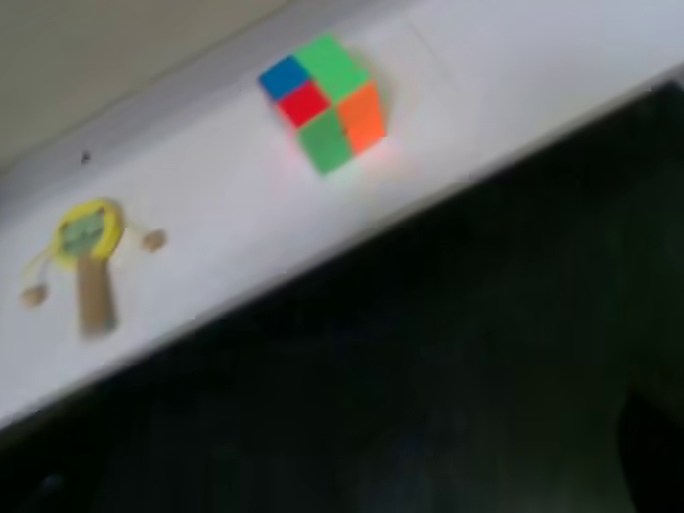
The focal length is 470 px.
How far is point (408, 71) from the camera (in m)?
0.308
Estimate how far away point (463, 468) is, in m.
0.291
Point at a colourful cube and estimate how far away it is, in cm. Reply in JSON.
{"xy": [321, 87], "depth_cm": 25.4}
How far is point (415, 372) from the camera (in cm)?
32.0
